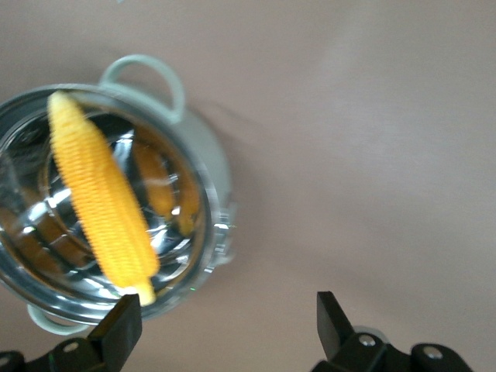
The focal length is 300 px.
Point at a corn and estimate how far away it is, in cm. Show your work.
Position in the image: (105, 205)
Edges: (58, 91), (147, 304)
Size in the image = √((147 - 58)² + (304 - 91)²) = 231 px
True size ≈ 21.4 cm
Distance = focal length · true size / size in the image = 300 · 21.4 / 231 = 27.8 cm
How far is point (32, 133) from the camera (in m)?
0.29
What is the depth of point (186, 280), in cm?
30.0
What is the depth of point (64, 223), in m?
0.34
